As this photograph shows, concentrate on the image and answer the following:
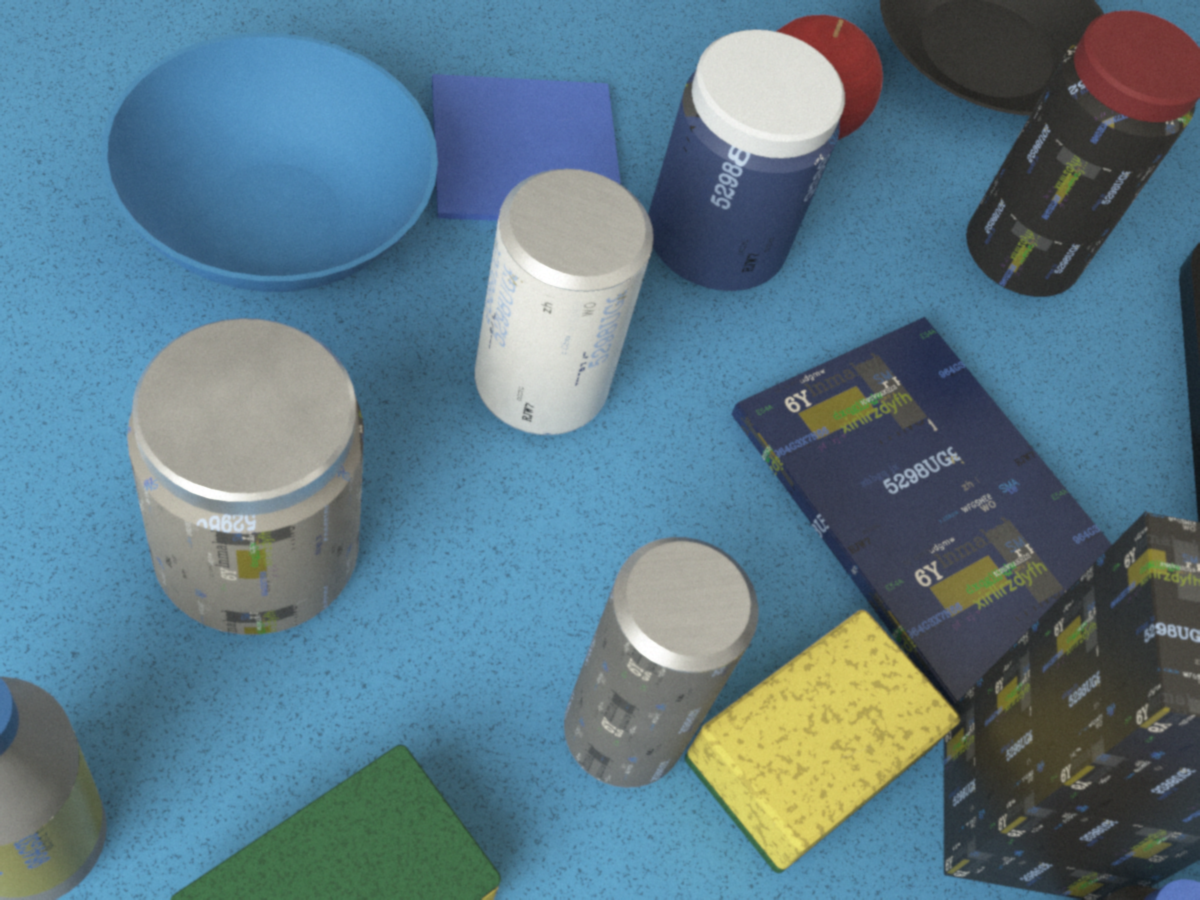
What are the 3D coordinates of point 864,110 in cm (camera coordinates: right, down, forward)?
(14.4, -18.5, 80.1)

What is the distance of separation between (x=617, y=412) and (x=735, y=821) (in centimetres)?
20.8

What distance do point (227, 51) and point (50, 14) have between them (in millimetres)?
126

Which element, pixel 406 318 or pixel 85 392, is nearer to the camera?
pixel 85 392

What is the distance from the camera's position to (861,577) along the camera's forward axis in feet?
2.244

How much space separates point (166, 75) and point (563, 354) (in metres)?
0.258

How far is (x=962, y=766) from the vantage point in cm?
62.6

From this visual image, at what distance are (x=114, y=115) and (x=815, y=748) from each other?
1.436 ft

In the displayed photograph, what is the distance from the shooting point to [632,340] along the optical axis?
2.441ft

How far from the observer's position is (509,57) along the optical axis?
0.833 metres

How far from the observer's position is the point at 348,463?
0.565 metres

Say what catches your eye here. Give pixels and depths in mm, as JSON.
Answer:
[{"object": "book", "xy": [925, 498], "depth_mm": 710}]

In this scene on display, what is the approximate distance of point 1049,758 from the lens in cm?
53.9

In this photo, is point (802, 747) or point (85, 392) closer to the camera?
point (802, 747)

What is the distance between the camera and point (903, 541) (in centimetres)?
69.6

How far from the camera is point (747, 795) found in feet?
1.956

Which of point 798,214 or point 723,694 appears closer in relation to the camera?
point 723,694

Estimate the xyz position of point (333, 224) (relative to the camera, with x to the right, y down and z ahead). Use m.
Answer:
(-0.135, -0.115, 0.746)
